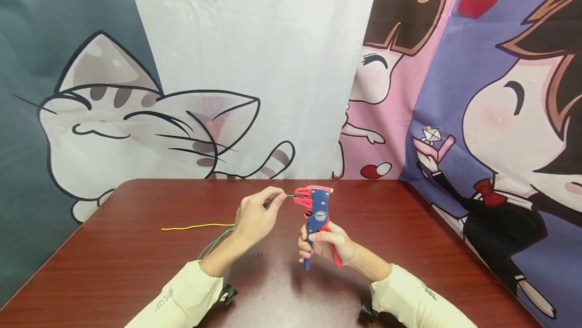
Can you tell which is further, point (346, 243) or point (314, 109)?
point (314, 109)

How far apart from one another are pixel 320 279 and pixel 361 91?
1.751ft

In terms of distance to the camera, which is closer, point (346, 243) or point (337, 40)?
point (346, 243)

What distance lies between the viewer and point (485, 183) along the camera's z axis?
0.463m

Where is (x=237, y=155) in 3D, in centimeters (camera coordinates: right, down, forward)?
(-17.8, -3.2, 68.3)

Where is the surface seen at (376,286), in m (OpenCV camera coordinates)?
(0.148, 0.236, 0.370)

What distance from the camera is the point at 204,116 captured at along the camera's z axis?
0.596 meters

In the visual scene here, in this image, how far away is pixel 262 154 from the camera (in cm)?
68.7

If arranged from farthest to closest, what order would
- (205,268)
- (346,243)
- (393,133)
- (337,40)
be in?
1. (393,133)
2. (337,40)
3. (346,243)
4. (205,268)

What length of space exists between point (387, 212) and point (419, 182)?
0.206 m

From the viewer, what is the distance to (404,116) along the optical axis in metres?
0.660

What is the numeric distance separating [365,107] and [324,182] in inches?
12.57

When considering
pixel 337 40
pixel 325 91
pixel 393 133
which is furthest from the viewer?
pixel 393 133

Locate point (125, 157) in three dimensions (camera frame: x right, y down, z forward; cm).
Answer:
(-49.7, -2.3, 63.2)

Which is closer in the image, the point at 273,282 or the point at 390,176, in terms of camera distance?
the point at 273,282

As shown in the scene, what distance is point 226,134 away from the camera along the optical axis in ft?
2.088

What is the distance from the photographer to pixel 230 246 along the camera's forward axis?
352 mm

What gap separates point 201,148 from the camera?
0.659m

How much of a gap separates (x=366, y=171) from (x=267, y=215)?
0.514 metres

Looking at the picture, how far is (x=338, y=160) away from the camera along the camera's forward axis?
0.737m

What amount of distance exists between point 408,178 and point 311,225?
577mm

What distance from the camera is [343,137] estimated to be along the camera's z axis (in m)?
0.684

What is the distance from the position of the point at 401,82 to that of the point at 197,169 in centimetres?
68.9
